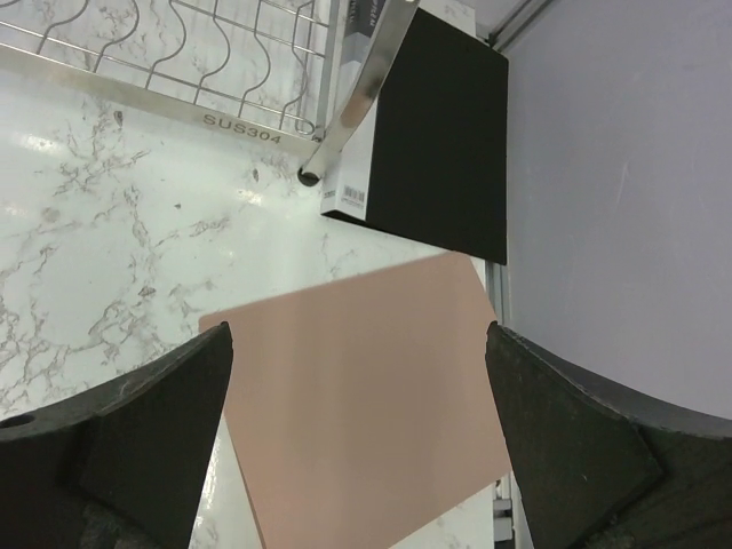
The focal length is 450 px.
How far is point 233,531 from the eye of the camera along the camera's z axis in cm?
35.7

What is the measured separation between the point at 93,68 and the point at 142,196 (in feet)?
0.41

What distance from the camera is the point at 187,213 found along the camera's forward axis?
40.3 centimetres

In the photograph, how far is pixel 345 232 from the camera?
465 mm

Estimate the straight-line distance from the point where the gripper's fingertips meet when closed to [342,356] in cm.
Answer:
27.8

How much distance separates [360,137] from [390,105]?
71 mm

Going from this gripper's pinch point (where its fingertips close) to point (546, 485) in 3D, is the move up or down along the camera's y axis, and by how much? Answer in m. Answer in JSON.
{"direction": "down", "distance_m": 0.027}

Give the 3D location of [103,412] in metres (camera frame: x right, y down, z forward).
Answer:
(-0.047, 0.025, 0.080)

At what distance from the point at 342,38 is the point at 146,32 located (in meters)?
0.20

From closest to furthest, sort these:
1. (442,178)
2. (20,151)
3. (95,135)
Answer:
(20,151), (95,135), (442,178)

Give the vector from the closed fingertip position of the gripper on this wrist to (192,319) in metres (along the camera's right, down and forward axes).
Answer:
(-0.145, 0.017, 0.234)

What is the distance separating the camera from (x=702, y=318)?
0.37 metres

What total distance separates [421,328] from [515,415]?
343 mm

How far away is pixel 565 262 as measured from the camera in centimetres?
51.3

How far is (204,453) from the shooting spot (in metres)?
0.12

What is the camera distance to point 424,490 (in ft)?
1.34

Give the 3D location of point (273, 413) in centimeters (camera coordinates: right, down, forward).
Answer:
(-7.6, 11.7, 37.9)

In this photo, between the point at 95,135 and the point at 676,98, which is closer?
the point at 95,135

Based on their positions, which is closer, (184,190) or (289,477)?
(289,477)

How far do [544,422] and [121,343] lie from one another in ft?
1.14

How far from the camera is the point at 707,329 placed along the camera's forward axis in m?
0.37

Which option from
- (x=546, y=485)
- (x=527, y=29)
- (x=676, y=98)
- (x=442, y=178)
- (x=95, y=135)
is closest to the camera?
(x=546, y=485)

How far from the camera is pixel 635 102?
461 millimetres

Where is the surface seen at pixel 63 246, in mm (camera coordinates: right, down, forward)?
(-242, -23, 356)

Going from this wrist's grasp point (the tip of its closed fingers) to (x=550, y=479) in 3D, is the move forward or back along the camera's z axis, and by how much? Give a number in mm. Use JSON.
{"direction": "back", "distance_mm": 50}

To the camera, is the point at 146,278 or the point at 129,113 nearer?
the point at 146,278

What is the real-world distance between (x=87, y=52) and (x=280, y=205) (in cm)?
21.4
